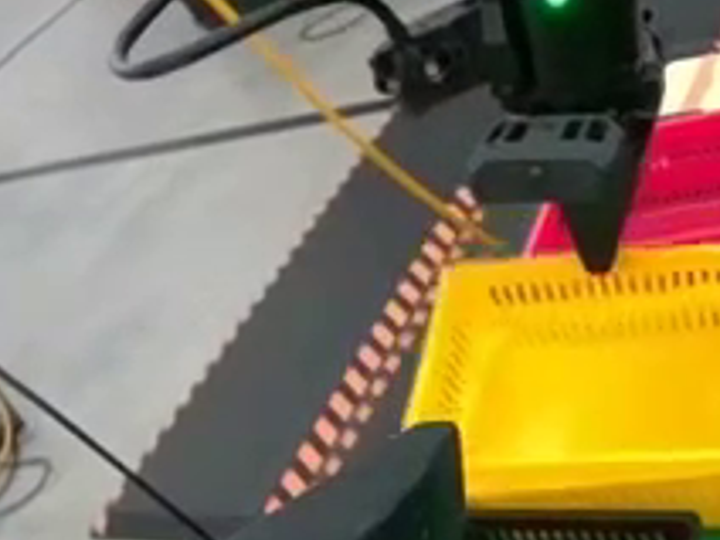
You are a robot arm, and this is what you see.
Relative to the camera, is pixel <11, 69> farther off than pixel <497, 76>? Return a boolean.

True

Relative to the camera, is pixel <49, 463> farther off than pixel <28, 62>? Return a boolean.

False

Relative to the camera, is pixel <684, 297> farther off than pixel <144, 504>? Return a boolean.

False

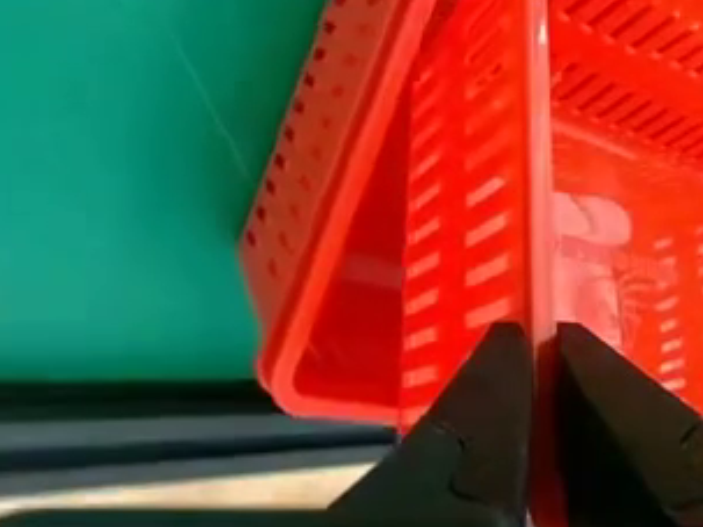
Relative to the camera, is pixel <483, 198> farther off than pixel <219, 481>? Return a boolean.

False

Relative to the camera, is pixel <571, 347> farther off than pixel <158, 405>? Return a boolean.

False

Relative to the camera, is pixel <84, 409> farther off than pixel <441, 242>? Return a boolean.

True

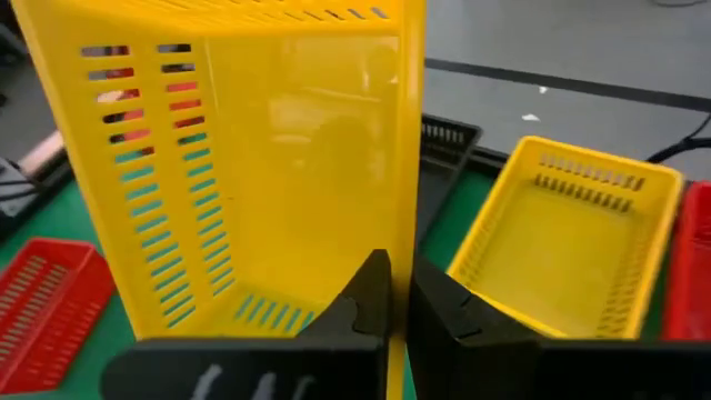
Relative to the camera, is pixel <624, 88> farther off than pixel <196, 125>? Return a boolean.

True

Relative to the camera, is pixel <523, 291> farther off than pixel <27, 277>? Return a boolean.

False

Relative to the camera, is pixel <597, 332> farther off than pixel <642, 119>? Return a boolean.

False

